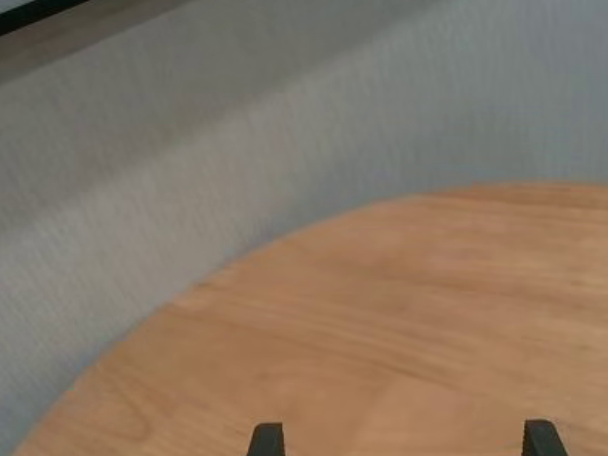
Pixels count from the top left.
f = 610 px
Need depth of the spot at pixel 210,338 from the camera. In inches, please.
Around 18.8 in
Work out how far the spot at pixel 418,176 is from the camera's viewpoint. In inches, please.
Around 27.0 in
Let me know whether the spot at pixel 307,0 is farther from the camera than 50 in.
Nope
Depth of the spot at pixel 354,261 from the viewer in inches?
Around 19.7 in
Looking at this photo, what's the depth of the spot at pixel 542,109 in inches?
Around 30.9 in
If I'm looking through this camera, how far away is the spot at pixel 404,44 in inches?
Around 24.5 in
